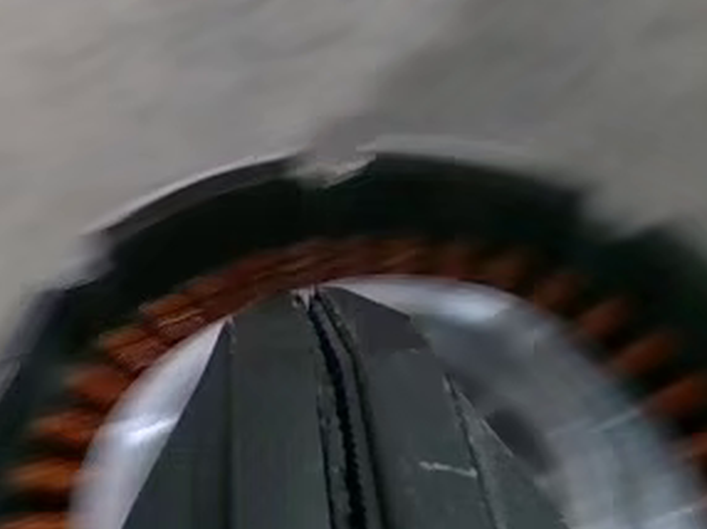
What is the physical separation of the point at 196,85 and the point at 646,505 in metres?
0.11

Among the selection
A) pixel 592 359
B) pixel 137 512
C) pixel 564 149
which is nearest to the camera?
pixel 137 512

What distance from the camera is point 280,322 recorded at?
86mm

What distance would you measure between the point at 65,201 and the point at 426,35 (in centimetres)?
7.4

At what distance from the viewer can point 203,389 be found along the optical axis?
8.2cm

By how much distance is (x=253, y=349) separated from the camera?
8.2cm

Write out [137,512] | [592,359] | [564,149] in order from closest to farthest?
[137,512] → [592,359] → [564,149]

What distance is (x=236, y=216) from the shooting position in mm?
128

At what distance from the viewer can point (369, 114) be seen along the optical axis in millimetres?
171

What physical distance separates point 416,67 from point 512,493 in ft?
0.39

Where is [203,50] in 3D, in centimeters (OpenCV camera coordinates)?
(-2.9, -4.1, 18.3)

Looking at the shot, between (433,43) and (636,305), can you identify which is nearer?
(636,305)

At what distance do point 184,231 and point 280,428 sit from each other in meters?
0.06

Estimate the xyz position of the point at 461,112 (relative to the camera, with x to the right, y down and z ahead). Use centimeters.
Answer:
(1.8, -2.6, 17.2)

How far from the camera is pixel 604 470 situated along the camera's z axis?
11.6cm

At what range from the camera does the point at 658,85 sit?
174 mm

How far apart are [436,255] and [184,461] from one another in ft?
0.20

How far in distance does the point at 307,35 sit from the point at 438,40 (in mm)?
24

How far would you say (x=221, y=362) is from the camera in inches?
3.29

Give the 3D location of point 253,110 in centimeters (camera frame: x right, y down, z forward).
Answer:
(-1.8, -2.8, 17.3)

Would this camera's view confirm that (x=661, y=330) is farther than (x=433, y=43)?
No

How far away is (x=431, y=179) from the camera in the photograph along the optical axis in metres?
0.13
